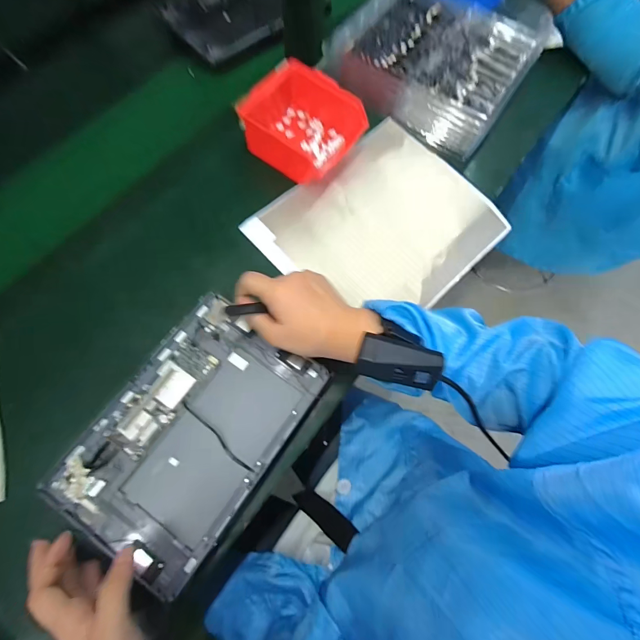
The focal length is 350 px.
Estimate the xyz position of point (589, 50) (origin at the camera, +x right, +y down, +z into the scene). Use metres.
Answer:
(0.441, -0.441, 0.584)

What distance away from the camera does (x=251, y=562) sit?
0.46m

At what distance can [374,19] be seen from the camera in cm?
53.0

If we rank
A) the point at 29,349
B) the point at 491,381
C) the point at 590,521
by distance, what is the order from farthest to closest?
the point at 29,349 > the point at 491,381 > the point at 590,521

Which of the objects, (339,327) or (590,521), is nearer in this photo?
(590,521)

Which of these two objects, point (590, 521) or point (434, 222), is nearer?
point (590, 521)

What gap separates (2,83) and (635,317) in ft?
6.38

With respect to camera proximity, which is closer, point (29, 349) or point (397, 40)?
point (29, 349)

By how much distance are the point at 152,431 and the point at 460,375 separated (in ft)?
0.98

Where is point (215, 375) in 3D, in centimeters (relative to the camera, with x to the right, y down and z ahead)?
(-11.3, 6.0, 37.8)

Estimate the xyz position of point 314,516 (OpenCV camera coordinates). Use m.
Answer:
(-0.007, 0.268, 0.477)

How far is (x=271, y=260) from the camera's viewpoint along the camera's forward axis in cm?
44.6

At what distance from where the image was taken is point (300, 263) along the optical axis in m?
0.45

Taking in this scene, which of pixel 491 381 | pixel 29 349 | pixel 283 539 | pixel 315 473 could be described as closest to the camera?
pixel 491 381

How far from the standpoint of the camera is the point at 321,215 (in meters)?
0.47

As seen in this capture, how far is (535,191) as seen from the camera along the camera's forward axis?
0.82 m

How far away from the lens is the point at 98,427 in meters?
0.35

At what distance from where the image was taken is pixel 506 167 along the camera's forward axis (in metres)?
0.56

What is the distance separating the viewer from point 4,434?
14.41 inches

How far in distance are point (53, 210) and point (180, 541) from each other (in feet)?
1.70

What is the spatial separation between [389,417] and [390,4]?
0.64m

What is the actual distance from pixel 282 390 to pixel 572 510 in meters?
0.26

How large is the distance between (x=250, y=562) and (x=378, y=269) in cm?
42.4
